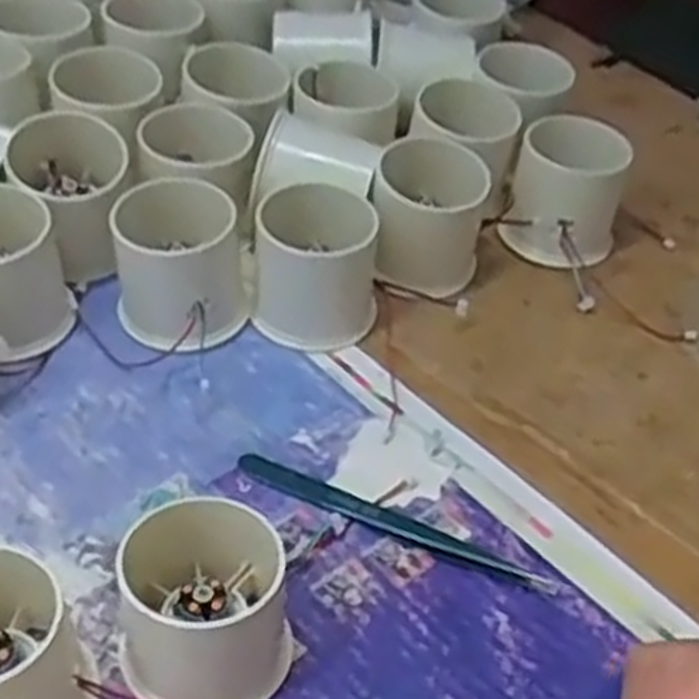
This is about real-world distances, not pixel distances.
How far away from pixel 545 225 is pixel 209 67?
0.175m

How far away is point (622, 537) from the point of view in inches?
15.66

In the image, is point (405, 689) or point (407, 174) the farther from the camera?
point (407, 174)

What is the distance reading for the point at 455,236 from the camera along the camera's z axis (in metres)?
0.485

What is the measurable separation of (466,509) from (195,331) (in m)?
0.137

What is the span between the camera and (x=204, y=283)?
450 mm

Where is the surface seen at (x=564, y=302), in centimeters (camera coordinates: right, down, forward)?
(10.0, -2.1, 50.1)

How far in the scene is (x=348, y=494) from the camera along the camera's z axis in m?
0.403

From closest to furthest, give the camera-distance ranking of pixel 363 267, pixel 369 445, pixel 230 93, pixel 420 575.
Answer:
pixel 420 575 → pixel 369 445 → pixel 363 267 → pixel 230 93

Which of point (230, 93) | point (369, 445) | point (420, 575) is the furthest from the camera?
point (230, 93)

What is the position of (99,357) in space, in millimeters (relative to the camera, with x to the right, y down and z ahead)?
(-105, 4, 456)

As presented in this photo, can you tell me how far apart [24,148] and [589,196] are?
270mm

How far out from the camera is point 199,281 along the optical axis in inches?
17.64

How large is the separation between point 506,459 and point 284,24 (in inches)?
10.32

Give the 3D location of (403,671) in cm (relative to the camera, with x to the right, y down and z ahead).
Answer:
(1.8, 10.9, 35.1)

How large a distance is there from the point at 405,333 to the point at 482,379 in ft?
0.133

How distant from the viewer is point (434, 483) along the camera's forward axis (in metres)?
0.415

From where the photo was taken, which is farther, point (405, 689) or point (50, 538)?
point (50, 538)

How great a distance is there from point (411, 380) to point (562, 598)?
0.125 meters

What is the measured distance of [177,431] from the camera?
42.8 cm

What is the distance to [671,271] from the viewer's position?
529 millimetres

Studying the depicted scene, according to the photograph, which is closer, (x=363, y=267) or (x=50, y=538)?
(x=50, y=538)

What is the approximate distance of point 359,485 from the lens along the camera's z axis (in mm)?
416
